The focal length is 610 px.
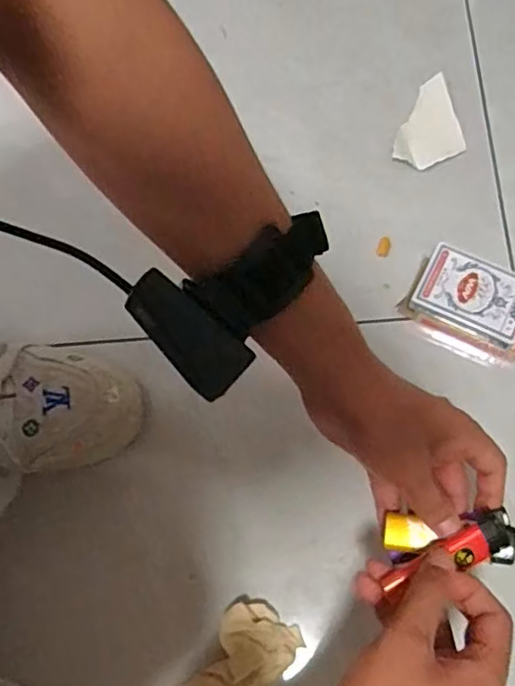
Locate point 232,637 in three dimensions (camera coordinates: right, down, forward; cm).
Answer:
(-1.7, 21.4, 43.4)

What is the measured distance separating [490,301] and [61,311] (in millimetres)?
354

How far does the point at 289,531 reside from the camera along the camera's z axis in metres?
0.477

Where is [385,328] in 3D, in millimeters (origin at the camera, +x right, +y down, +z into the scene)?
(112, -12, 517)

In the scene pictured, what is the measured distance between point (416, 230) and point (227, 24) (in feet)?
0.985

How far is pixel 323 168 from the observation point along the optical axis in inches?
22.20

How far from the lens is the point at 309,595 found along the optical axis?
46.0cm

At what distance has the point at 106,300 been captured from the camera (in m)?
0.528

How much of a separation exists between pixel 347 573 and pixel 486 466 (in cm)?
15.7

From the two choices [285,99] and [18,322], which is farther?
[285,99]

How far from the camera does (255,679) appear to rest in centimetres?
42.9

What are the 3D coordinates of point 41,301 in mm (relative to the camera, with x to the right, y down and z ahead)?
(-176, -33, 522)

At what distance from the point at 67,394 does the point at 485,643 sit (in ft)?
1.091

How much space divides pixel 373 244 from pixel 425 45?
0.221 metres

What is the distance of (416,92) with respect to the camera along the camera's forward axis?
0.580 m

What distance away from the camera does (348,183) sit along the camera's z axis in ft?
1.835

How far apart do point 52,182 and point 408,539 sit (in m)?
0.466

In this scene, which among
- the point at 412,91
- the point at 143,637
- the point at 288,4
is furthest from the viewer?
the point at 288,4

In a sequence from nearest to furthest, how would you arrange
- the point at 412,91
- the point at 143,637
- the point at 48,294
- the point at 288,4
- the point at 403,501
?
the point at 403,501
the point at 143,637
the point at 48,294
the point at 412,91
the point at 288,4

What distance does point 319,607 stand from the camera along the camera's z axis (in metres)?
0.457

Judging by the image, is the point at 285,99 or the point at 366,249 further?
the point at 285,99

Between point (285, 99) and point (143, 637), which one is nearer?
point (143, 637)

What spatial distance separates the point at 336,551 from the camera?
467 mm
